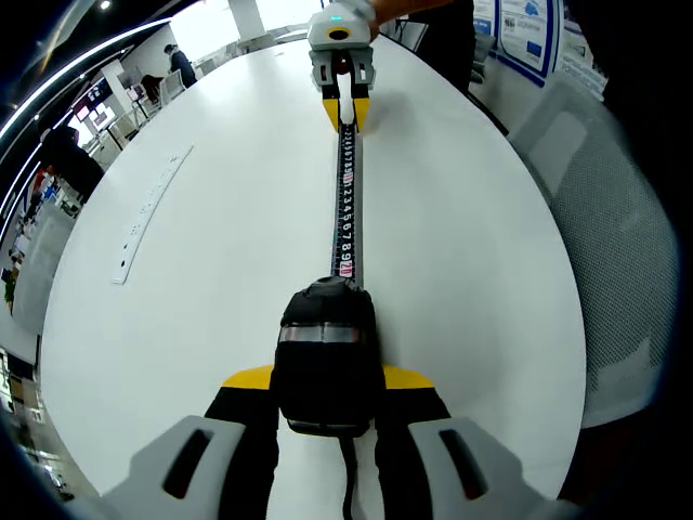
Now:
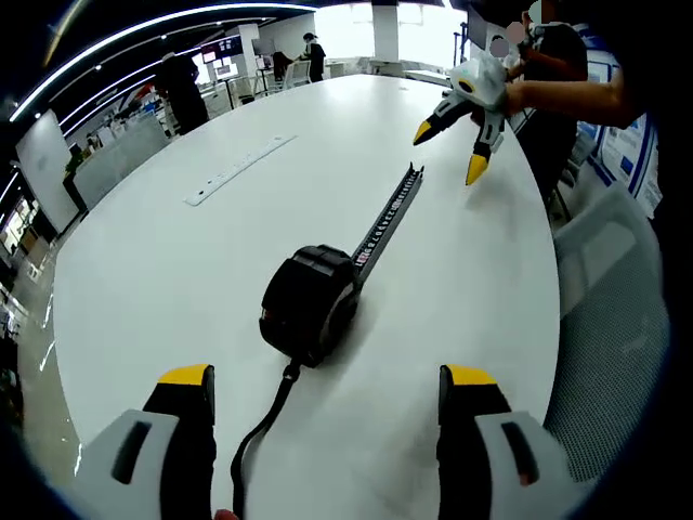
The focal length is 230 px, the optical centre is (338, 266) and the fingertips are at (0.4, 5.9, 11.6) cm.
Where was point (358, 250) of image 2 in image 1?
[335, 262]
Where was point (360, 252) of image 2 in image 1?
[338, 264]
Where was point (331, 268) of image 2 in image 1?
[347, 325]
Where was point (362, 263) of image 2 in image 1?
[350, 277]
